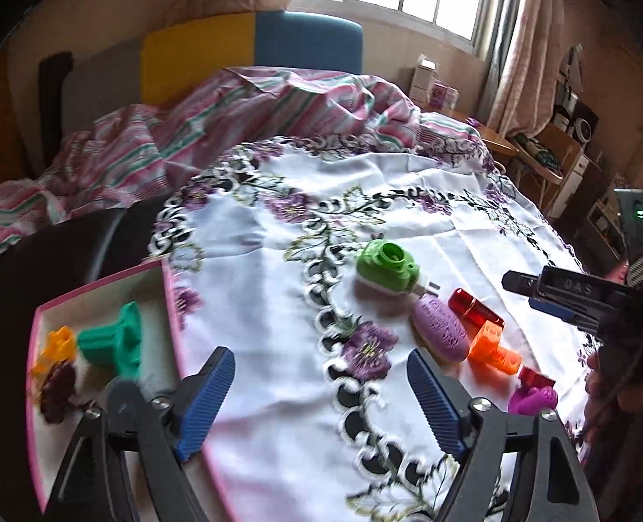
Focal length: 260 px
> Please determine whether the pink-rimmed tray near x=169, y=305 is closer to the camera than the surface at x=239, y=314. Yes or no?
Yes.
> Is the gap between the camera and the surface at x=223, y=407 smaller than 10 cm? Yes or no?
No.
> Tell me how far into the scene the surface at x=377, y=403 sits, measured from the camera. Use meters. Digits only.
0.186
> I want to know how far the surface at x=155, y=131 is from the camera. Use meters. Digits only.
0.503
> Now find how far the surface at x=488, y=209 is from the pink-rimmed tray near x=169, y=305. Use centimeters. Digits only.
52.3
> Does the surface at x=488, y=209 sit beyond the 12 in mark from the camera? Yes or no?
Yes.
